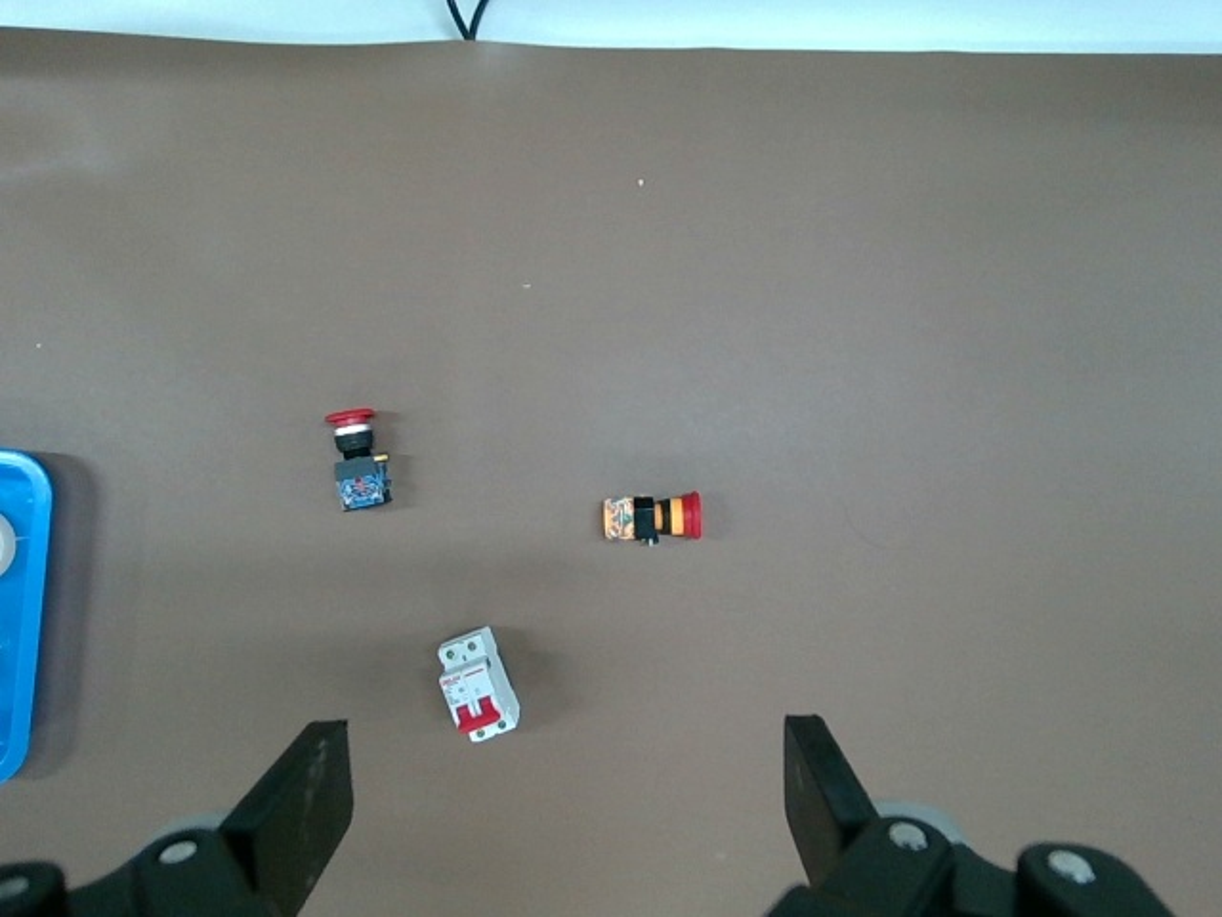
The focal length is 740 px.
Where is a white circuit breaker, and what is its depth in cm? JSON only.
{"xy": [482, 698], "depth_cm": 53.9}
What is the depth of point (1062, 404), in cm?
61.4
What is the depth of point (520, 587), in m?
0.606
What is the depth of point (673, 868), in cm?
60.3
